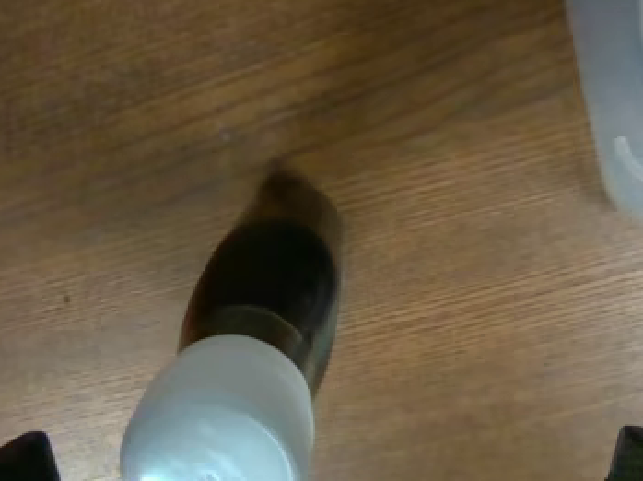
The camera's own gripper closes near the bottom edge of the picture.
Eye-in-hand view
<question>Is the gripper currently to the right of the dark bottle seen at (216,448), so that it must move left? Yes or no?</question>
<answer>Yes.</answer>
